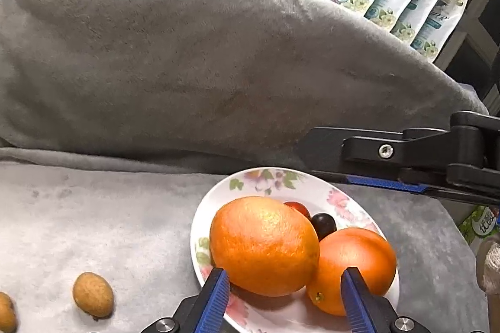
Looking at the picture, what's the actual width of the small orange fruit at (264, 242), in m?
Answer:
About 0.067 m
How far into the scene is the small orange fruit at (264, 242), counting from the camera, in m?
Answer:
About 0.138 m
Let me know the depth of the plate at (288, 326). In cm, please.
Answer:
About 16.9 cm
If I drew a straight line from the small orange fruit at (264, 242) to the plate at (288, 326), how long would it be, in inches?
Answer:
About 2.8 in
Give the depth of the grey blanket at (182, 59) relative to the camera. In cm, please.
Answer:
About 16.6 cm
